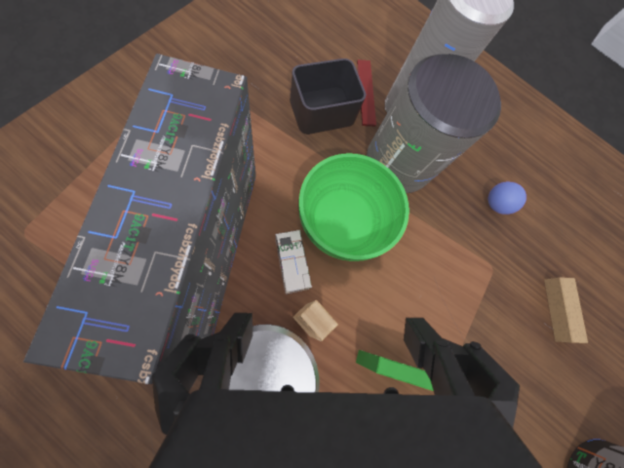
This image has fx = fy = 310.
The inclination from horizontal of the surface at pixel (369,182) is 64 deg.
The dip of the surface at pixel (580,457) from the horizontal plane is 90 deg.
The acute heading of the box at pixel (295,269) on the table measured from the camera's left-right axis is 78 deg.
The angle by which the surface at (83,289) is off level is 0 deg.
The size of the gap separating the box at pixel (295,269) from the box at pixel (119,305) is 1.3 in.
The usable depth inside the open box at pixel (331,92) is 1.5 in.
